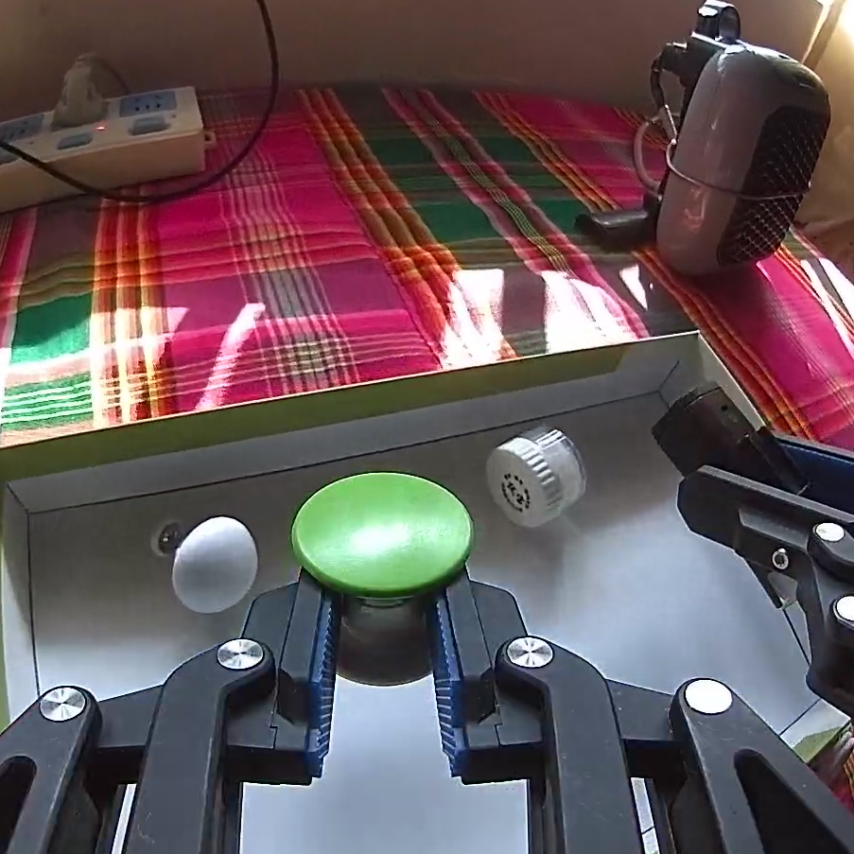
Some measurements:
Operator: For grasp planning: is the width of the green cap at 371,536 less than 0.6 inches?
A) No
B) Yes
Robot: A
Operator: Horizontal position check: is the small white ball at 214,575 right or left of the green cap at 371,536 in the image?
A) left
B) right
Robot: A
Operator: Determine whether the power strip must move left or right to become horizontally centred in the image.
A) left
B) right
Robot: B
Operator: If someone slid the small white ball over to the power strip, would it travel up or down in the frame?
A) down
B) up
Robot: B
